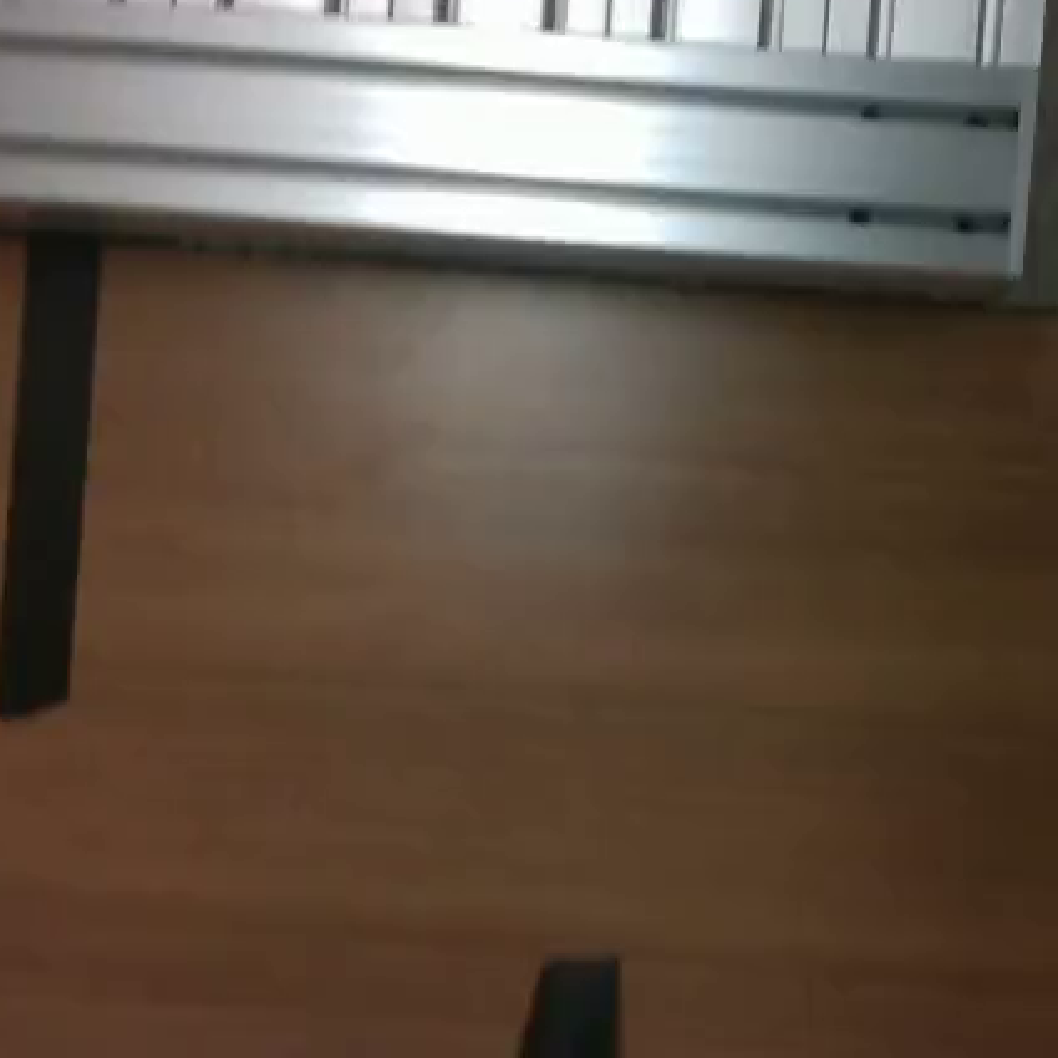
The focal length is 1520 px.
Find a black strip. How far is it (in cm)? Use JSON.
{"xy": [46, 474], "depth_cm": 48.2}
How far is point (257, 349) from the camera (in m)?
0.48
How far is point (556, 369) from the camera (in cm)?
48.0
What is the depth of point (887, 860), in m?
0.48
